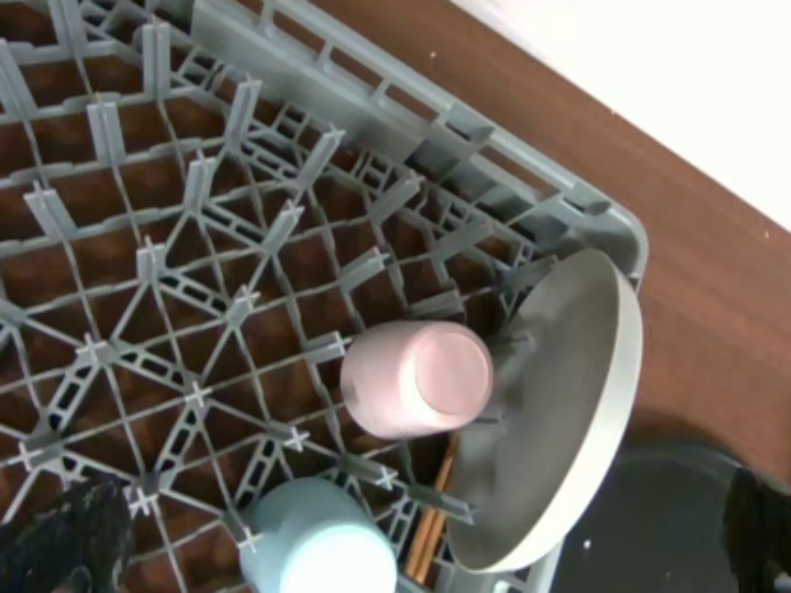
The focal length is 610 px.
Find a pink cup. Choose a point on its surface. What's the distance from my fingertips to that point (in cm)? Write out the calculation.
Where the fingertips would meet: pixel (424, 504), depth ≈ 9.5 cm
Pink cup: pixel (416, 380), depth ≈ 32.0 cm
Forward = object depth - fingertip depth = 32.0 - 9.5 = 22.5 cm
Right of the fingertips ≈ -0.7 cm
Down from the fingertips ≈ 1.4 cm
Distance = √(forward² + right² + down²) = √(22.5² + (-0.7)² + 1.4²) = 22.6 cm
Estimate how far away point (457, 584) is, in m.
0.40
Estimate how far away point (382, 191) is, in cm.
43.6
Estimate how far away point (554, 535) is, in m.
0.26
